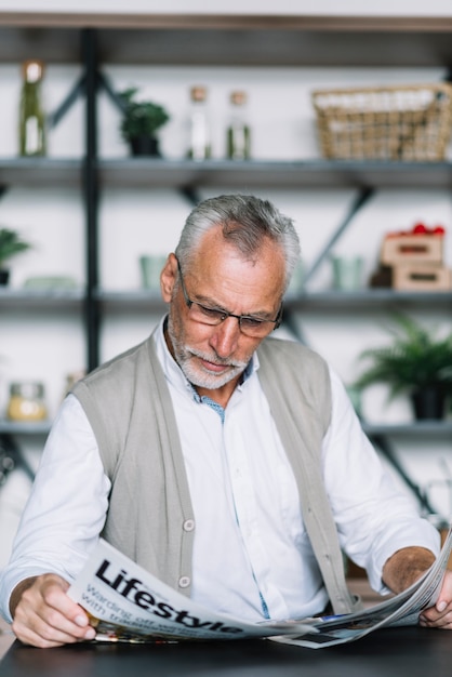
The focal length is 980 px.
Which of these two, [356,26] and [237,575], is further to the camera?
[356,26]

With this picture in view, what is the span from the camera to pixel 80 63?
4.04m

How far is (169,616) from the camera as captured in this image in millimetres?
1260

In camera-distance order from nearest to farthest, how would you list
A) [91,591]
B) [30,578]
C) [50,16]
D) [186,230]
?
[91,591]
[30,578]
[186,230]
[50,16]

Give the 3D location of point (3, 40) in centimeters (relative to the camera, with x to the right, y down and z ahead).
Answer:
(-86, -115, 379)

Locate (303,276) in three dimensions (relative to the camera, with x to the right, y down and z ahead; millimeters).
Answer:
(310, -249, 3926)

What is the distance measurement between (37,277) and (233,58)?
47.9 inches

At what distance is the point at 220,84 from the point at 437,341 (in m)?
1.39

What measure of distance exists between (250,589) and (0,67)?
2.89 metres

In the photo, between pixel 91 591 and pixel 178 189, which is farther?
pixel 178 189

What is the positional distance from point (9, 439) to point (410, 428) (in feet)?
5.28

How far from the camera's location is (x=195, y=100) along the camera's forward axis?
381cm

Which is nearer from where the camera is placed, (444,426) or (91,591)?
(91,591)

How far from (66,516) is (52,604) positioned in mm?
307

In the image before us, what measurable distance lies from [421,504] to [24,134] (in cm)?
216

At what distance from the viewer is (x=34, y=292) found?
3.69 meters

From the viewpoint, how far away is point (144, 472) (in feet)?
5.74

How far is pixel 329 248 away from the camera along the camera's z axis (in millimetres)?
4059

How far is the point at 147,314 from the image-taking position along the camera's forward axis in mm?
4043

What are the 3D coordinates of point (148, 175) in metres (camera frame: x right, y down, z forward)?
(-0.30, -0.64, 3.86)

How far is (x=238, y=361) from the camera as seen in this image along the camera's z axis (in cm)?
181

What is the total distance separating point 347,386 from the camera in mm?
3893

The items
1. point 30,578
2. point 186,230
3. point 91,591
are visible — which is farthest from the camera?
point 186,230
